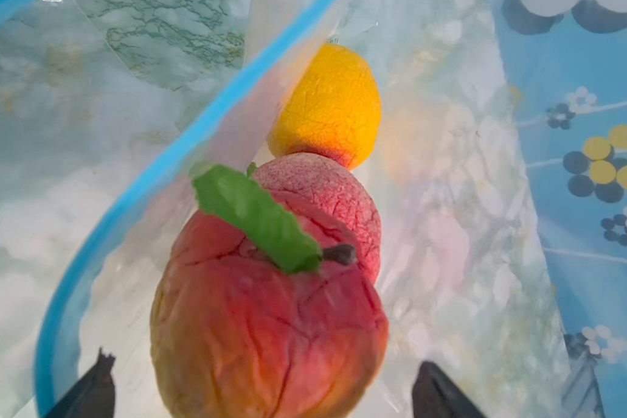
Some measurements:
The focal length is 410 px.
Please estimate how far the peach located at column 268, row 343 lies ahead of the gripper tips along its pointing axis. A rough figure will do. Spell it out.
six millimetres
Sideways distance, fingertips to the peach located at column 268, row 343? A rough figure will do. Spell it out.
three millimetres to the right
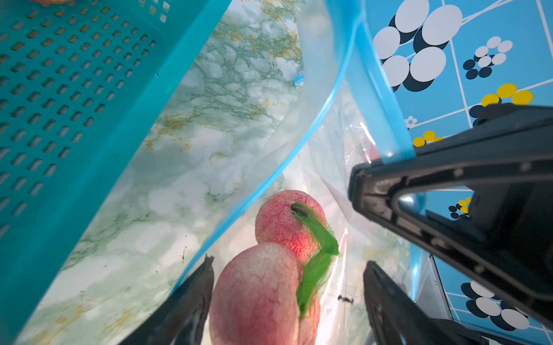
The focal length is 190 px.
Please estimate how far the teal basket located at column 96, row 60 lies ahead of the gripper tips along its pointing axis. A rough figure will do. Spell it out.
one hundred fifty-three millimetres
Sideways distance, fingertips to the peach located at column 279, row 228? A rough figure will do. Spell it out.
five millimetres to the left
